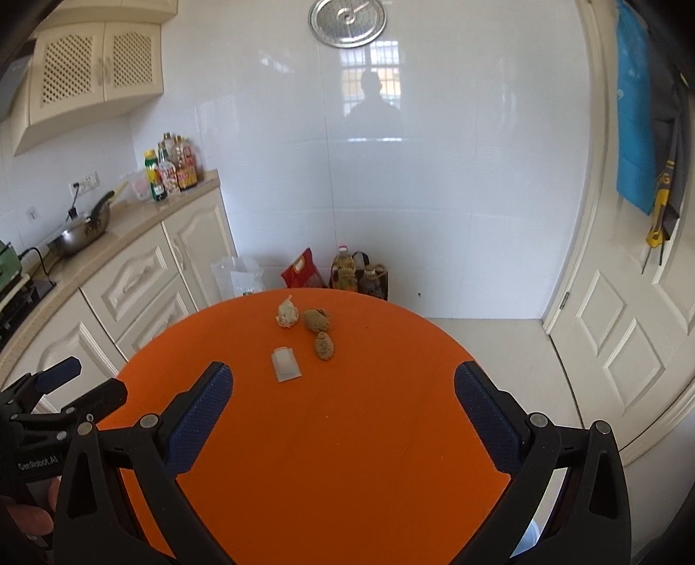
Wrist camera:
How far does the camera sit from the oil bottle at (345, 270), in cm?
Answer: 119.1 centimeters.
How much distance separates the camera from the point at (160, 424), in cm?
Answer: 6.3 centimeters.
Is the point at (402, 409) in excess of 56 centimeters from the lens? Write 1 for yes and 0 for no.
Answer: 0
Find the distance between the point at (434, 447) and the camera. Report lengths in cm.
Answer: 23.3 centimeters.
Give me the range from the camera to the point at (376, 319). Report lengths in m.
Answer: 0.401 meters.
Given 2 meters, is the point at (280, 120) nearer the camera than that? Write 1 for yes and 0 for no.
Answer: 1
